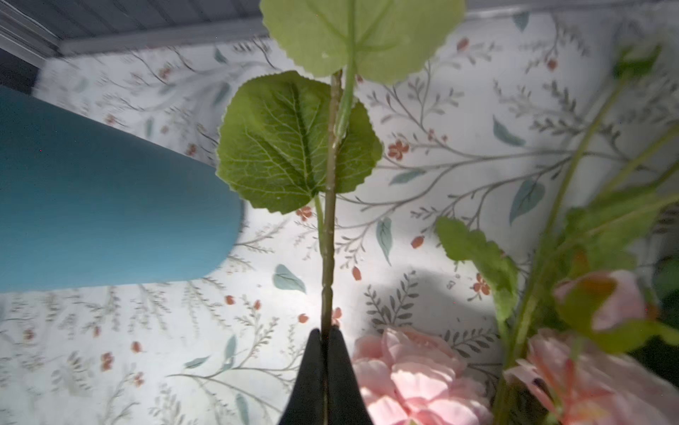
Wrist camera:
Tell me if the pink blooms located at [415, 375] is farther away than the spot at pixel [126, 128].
no
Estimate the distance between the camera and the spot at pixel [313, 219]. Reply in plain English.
The spot at pixel [313, 219] sits about 7.9 inches away.
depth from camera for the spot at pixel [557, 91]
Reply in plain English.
Estimated at 6.5 inches.
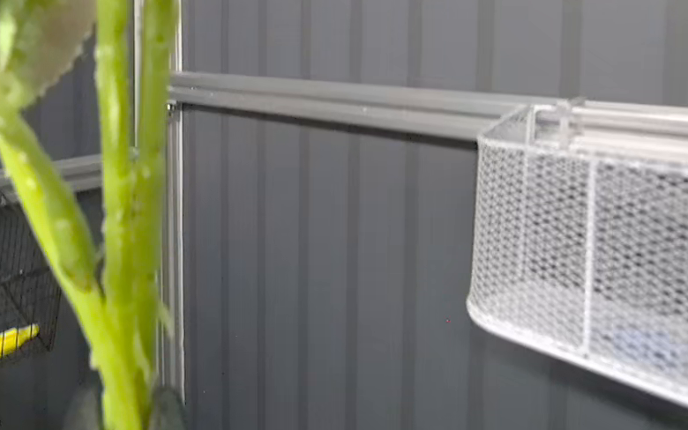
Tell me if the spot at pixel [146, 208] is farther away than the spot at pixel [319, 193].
no
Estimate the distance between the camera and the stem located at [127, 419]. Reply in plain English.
The stem located at [127, 419] sits about 3.0 inches away.
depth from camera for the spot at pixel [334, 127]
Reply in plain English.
Estimated at 23.9 inches.
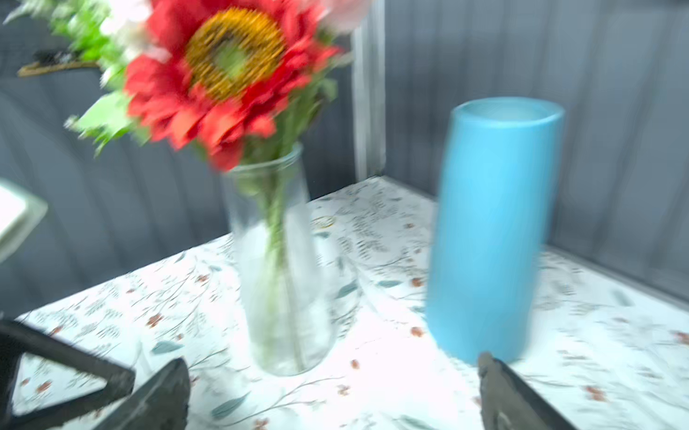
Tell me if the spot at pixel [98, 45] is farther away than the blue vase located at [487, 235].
no
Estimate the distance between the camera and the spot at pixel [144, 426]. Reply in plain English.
The spot at pixel [144, 426] sits about 2.9 inches away.
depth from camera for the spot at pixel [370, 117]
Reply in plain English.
Estimated at 27.0 inches.
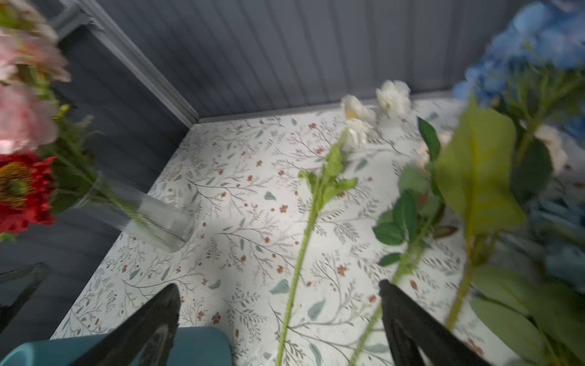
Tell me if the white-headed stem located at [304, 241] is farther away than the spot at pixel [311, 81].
no
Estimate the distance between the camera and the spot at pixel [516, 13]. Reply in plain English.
The spot at pixel [516, 13] sits about 10.7 inches away.
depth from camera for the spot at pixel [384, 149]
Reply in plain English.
Estimated at 14.0 inches.
